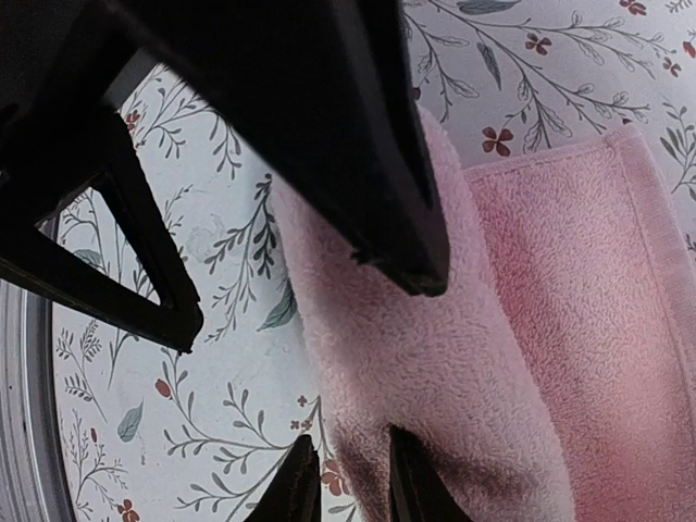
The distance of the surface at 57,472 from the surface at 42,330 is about 98 mm.
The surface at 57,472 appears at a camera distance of 165 mm.
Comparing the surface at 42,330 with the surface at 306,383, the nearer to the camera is the surface at 306,383.
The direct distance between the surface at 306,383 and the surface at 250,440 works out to 37 mm.
